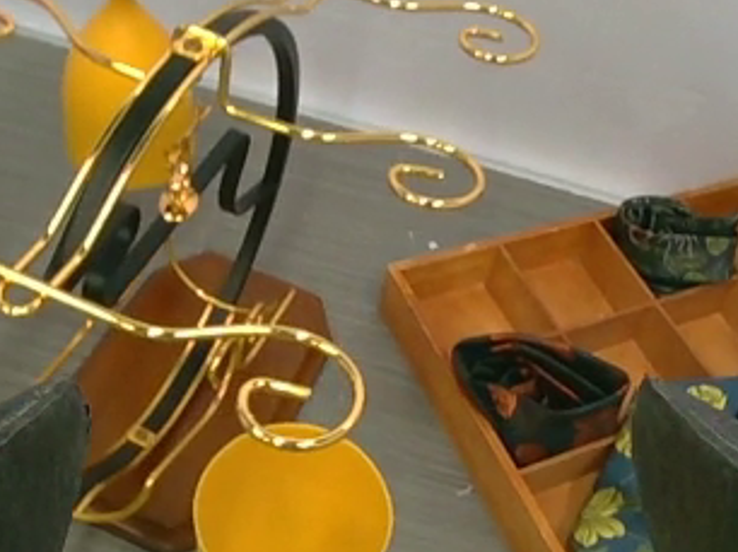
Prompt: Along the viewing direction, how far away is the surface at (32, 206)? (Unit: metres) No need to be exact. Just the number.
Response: 0.70

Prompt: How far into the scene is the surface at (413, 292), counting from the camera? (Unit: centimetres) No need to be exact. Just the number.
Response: 68

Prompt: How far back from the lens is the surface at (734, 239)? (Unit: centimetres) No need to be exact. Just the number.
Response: 68

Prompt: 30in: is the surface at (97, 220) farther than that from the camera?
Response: no

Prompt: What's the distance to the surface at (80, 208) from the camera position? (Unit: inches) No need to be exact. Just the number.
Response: 14

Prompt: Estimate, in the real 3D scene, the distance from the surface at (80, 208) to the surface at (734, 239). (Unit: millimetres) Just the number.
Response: 491

